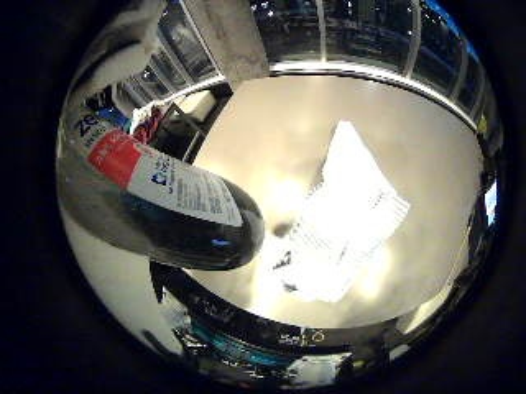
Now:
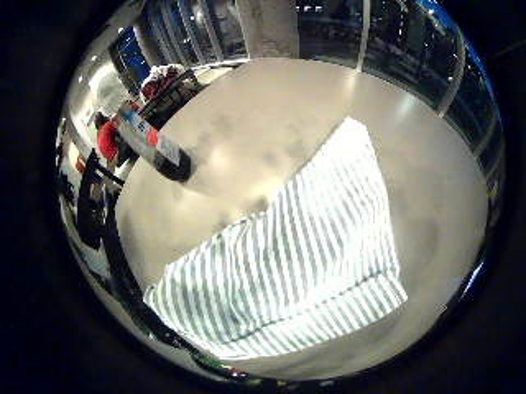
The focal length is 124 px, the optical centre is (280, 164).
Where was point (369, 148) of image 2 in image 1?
[355, 137]
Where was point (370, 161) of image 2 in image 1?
[358, 144]
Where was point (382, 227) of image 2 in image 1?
[375, 175]
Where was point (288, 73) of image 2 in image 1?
[282, 93]
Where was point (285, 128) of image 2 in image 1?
[305, 140]
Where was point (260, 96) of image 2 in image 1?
[274, 119]
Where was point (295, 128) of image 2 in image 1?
[310, 138]
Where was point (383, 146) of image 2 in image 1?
[363, 132]
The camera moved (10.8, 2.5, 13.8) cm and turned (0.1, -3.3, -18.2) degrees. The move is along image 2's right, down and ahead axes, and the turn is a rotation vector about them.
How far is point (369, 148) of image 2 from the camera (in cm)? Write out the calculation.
Match in image 1: (355, 137)
Lens distortion: too large to triangulate
Depth ≈ 18.3 cm
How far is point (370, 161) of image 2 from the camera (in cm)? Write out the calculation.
Match in image 1: (358, 144)
Lens distortion: too large to triangulate
Depth ≈ 17.1 cm
